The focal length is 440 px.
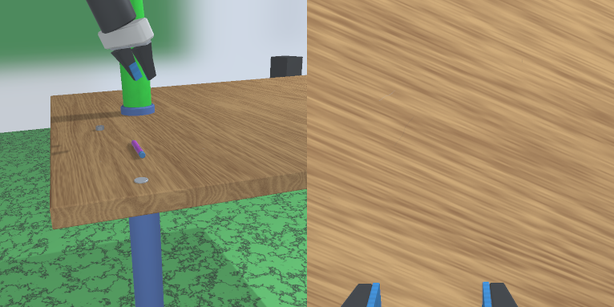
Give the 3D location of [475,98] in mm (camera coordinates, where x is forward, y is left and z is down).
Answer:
(281, -10, -35)

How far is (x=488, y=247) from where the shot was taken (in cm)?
28.1

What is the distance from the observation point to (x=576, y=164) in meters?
0.286

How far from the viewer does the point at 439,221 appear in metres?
0.279

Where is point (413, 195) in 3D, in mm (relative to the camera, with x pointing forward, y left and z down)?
(277, 29, 26)

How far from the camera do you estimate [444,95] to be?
279mm

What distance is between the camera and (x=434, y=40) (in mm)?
279

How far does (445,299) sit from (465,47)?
0.159 meters

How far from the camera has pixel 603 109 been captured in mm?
288

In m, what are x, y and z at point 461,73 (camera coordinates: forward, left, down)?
(0.280, -0.001, -0.051)

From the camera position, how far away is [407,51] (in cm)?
27.7

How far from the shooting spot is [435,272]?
0.278m

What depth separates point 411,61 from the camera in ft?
0.911
